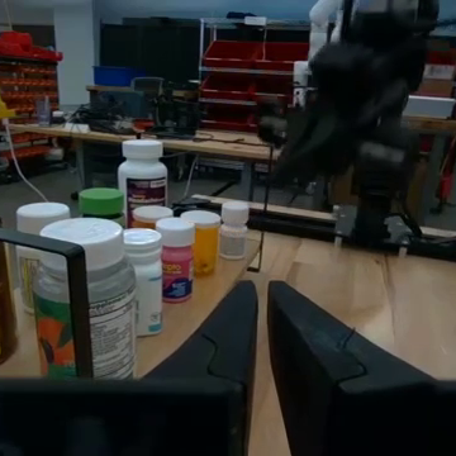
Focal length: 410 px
Input: Relative to my gripper, is the pink-labelled bottle on the left or the right?
Output: left
Input: Teleop check — nudging the hand 8.2in forward, would it still be short of the pink-labelled bottle? Write 1 for yes and 0 for no.
Output: 1
